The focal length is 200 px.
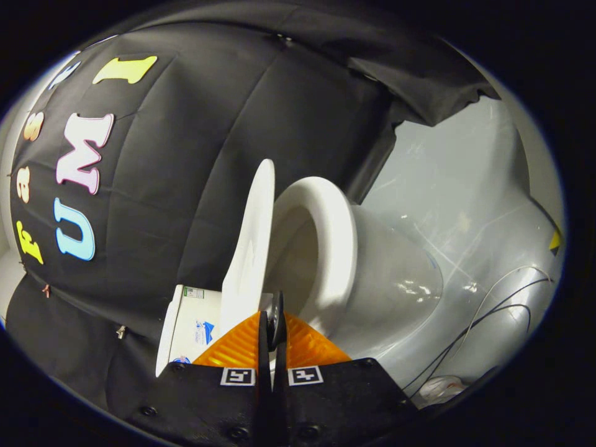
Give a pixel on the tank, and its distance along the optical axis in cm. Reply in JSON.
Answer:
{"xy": [192, 323], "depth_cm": 39.5}

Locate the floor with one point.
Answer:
[465,186]

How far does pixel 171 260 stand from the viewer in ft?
2.313

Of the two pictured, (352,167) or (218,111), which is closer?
(218,111)

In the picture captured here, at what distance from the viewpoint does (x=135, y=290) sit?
0.704 m

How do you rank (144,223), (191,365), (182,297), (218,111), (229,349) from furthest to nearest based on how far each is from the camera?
(144,223) > (218,111) > (182,297) > (229,349) > (191,365)

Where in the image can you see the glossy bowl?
[397,292]

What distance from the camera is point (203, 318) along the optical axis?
1.380 ft

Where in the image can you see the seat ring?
(336,248)

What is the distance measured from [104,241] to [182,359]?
0.697 meters

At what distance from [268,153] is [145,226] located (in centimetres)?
55.8

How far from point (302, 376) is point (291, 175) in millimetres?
697

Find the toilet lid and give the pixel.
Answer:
(249, 248)

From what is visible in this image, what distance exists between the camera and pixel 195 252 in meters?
0.725

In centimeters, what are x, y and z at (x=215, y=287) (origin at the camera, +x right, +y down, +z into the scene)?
(-37.0, 33.1, 82.5)

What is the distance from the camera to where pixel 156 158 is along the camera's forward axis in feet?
1.745

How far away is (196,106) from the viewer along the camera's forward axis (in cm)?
49.6

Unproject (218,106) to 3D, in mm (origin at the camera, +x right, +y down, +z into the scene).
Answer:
(-239, -442, 520)

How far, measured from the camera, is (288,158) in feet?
2.206

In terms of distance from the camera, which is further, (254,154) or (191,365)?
(254,154)

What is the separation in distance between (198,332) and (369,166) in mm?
873

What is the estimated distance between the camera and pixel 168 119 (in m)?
0.485
